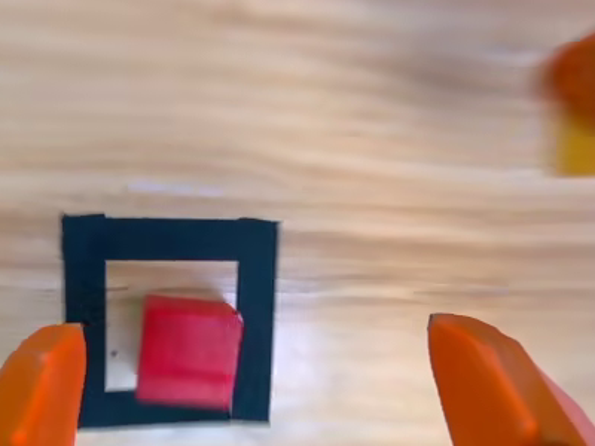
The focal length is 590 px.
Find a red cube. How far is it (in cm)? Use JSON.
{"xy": [191, 333], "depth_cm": 24.4}
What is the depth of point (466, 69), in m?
0.29
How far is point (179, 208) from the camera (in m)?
0.28
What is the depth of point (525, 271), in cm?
30.8
